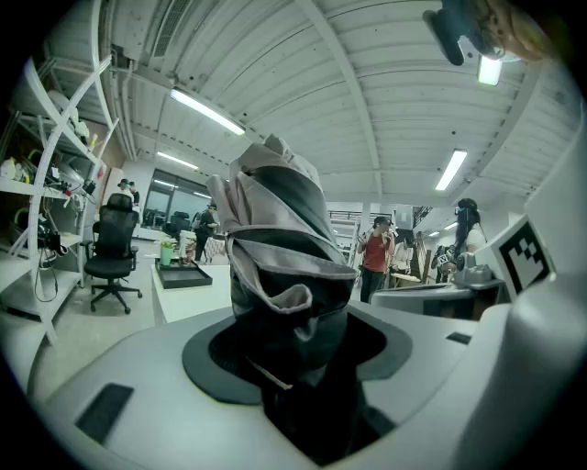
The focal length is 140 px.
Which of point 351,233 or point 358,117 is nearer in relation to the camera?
point 358,117

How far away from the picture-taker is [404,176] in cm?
251.1

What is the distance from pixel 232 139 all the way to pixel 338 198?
3498 millimetres

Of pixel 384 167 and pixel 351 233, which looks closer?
pixel 384 167

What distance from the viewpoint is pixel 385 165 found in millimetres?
2369

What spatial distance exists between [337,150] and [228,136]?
7.386 feet

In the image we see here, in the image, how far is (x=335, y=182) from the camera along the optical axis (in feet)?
12.294

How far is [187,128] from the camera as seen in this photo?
2076 mm

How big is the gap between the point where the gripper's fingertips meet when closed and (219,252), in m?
2.250

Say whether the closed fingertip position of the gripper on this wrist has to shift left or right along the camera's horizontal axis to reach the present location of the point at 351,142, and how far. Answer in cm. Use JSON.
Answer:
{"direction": "right", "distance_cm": 96.9}

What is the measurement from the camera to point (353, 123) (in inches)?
65.13

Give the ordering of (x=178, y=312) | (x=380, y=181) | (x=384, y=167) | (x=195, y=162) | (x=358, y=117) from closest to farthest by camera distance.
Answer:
(x=178, y=312) < (x=358, y=117) < (x=384, y=167) < (x=380, y=181) < (x=195, y=162)

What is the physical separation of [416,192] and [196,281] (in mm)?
4569

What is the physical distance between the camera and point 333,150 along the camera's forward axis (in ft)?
7.921

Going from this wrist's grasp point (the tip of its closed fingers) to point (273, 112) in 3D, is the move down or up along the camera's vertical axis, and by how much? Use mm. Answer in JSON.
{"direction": "up", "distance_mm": 1934}

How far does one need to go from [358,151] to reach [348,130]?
537mm

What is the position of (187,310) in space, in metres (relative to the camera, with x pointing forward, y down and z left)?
(0.342, 0.245, 0.345)

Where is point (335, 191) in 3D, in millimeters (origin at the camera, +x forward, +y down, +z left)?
(4378, -1403, -1298)

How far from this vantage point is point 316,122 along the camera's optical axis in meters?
1.816

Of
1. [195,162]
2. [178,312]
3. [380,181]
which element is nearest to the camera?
[178,312]

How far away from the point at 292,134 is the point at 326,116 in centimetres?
75.1

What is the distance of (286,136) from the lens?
2267mm

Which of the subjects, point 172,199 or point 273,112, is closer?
point 273,112

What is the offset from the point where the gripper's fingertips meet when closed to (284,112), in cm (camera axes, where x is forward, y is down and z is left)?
(160.2, -190.4, 17.7)

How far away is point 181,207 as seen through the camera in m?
3.693

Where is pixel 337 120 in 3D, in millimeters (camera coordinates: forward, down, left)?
(1685, -1689, -627)

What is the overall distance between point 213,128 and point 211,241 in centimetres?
226.1
